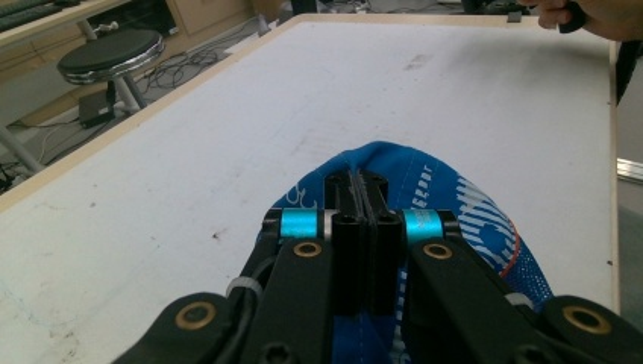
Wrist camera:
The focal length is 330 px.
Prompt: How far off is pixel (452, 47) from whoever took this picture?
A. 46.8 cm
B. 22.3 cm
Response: A.

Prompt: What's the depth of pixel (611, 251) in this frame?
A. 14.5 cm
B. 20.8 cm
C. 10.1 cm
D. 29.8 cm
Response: B.

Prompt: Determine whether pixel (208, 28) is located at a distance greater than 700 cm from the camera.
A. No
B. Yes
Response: A.

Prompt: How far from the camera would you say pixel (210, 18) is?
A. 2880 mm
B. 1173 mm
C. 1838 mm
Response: A.

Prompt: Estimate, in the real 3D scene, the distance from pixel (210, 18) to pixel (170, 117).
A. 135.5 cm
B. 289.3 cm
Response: B.

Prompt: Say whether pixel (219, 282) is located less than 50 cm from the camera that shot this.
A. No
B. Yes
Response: B.

